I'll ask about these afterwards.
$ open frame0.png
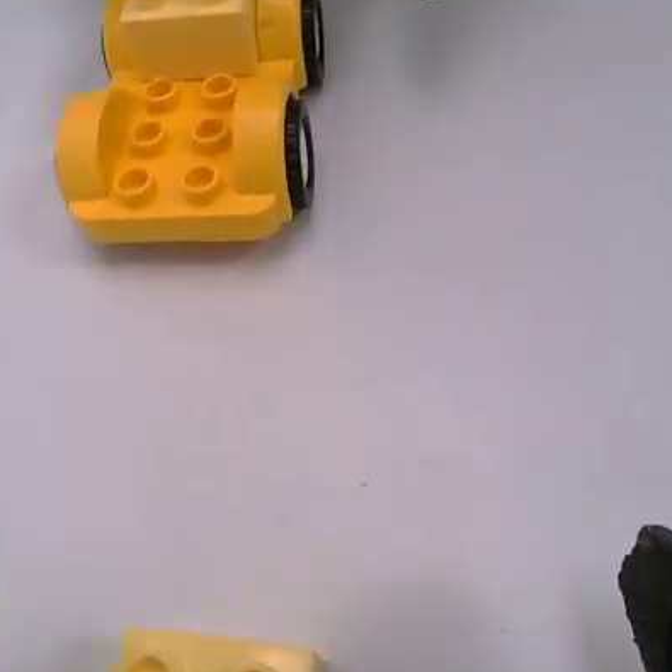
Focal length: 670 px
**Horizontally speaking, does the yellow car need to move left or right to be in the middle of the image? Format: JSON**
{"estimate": "right"}

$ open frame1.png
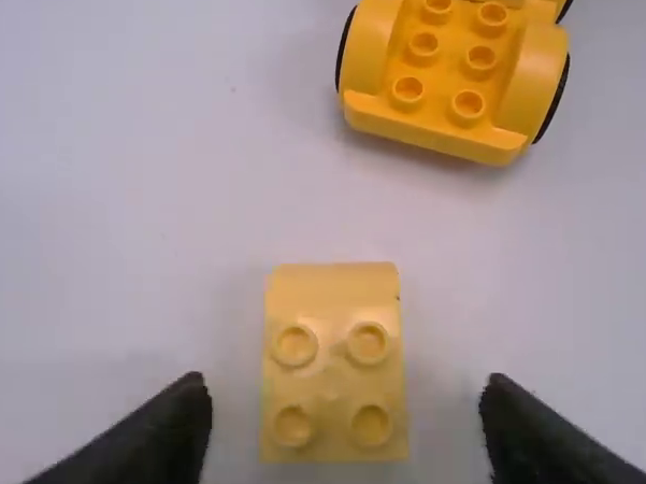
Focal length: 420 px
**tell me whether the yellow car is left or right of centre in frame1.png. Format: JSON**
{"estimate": "right"}

